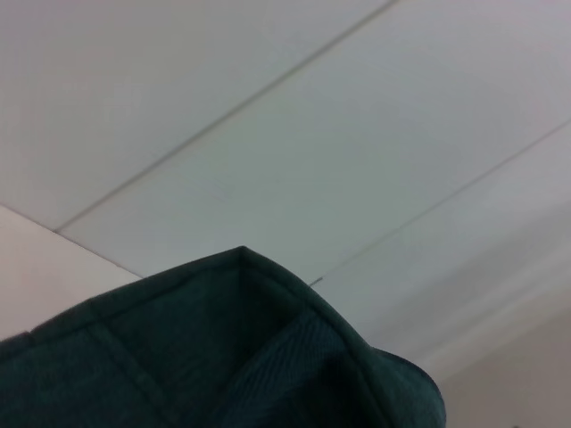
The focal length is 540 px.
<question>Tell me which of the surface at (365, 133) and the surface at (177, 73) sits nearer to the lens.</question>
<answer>The surface at (177, 73).</answer>
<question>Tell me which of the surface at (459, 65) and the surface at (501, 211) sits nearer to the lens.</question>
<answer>The surface at (459, 65).</answer>
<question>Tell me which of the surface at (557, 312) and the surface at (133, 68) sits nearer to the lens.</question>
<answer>The surface at (133, 68).</answer>
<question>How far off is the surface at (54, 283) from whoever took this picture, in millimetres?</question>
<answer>458 millimeters.</answer>
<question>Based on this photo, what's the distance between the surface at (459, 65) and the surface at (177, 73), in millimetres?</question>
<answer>286 millimeters.</answer>
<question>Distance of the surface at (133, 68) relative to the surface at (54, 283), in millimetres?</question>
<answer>192 millimeters.</answer>
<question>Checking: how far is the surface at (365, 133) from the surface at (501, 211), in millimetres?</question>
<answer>403 millimeters.</answer>
